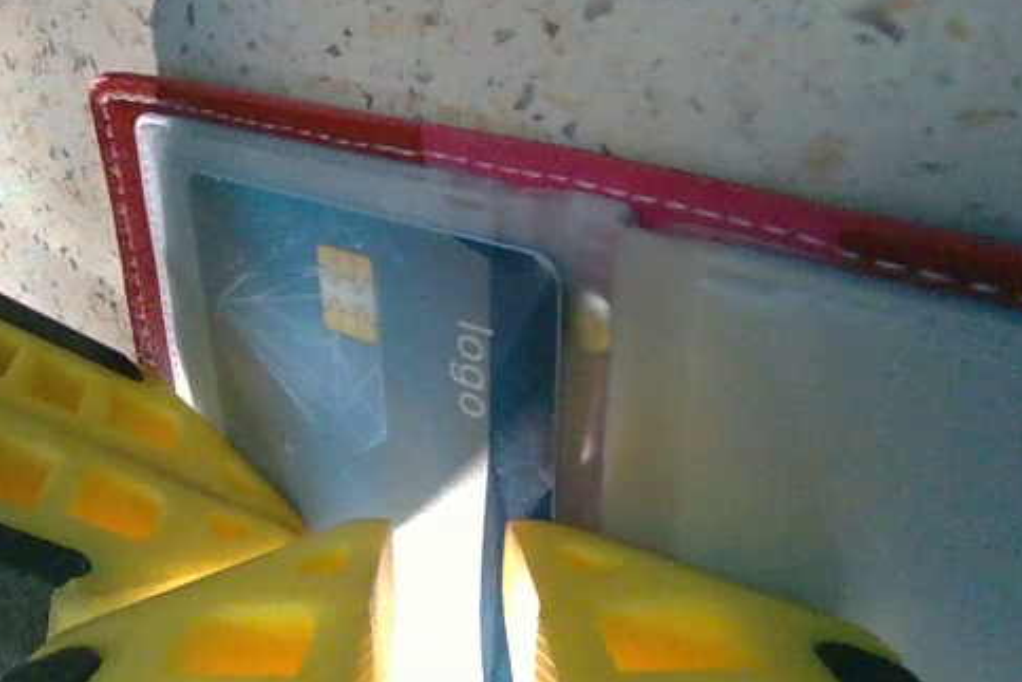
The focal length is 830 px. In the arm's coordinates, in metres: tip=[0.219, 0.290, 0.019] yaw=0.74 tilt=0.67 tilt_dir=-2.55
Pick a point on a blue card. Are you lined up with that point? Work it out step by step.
Blue card: pixel (374, 351)
Where the gripper would land, going straight down: (480, 535)
Gap right in the picture: about -0.015 m
Gap up in the picture: about 0.021 m
Picture right, in the arm's axes = (cos(yaw), sin(yaw)) = (cos(0.74), sin(0.74)) = (0.738, 0.674)
Picture up, in the arm's axes = (-sin(yaw), cos(yaw)) = (-0.674, 0.738)
Move = gap right * picture right + gap up * picture up = -0.015 * (0.738, 0.674) + 0.021 * (-0.674, 0.738) = (-0.025, 0.005) m
New position = tip + move = (0.219, 0.290) + (-0.025, 0.005) = (0.194, 0.295) m
Distance to move = sqrt((-0.025)^2 + 0.005^2) = 0.025 m
Lined up (within 0.02 m)? 0.025 >= 0.02, so no
